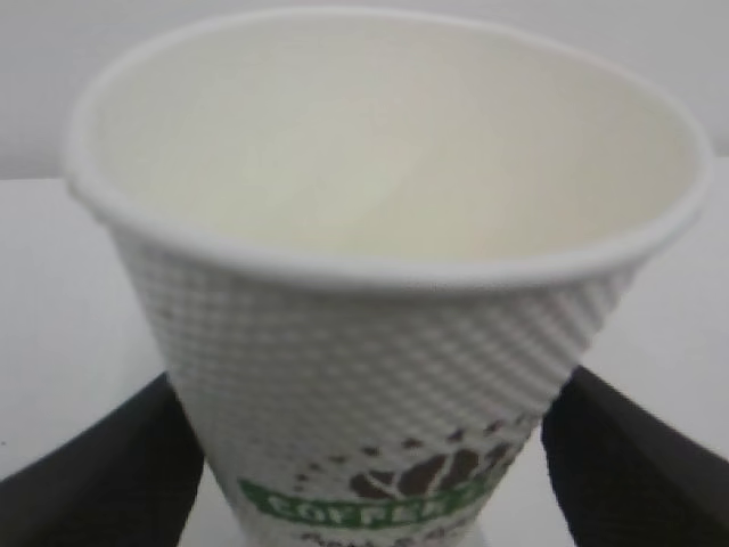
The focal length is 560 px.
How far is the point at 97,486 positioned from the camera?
7.1 cm

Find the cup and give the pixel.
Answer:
[376, 329]

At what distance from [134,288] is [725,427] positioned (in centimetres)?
21.2

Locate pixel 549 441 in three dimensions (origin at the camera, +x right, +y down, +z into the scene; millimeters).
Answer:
(34, 34, 104)

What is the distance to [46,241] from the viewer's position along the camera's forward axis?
235mm

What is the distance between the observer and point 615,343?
217 mm

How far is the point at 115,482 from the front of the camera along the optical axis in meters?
0.07

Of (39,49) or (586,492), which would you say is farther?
(39,49)

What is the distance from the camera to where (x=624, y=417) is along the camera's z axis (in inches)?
3.40

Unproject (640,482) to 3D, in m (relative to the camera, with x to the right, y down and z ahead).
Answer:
(0.037, 0.031, 0.077)

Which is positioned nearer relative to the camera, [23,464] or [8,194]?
[23,464]

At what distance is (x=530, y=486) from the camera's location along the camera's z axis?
166 millimetres

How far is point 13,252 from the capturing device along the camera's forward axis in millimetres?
227

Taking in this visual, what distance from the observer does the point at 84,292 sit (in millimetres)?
213

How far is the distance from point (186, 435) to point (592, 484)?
67 millimetres

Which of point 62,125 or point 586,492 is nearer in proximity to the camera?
point 586,492

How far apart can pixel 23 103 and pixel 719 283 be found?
34.0 cm

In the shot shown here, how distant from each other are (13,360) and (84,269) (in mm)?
48
